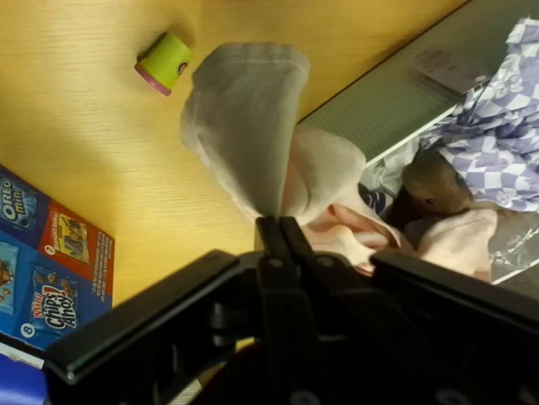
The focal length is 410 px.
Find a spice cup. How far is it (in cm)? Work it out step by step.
Location: (167, 62)
Edges: (147, 82), (184, 43)
Span in pixels = √((184 - 147)² + (82 - 43)²) = 54 px
True span ≈ 5.9 cm
Depth = focal length · true span / span in pixels = 410 · 5.9 / 54 = 44.8 cm
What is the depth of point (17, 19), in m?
0.440
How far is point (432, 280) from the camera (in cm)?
11.5
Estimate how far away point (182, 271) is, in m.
0.120
